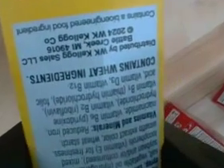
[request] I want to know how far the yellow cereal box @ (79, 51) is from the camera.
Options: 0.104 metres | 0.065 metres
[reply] 0.065 metres
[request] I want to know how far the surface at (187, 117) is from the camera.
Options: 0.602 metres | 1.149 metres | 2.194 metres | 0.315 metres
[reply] 0.315 metres
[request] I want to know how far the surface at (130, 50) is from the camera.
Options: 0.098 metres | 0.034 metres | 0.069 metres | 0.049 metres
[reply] 0.069 metres
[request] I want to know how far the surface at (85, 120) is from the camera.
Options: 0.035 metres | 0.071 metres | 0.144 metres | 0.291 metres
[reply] 0.071 metres
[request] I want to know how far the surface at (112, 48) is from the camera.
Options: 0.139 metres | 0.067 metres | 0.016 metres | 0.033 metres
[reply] 0.067 metres
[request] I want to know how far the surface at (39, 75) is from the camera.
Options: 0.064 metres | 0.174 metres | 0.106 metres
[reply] 0.064 metres
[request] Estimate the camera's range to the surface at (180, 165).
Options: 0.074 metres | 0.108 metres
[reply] 0.074 metres
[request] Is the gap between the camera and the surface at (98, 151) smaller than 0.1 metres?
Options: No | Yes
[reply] Yes
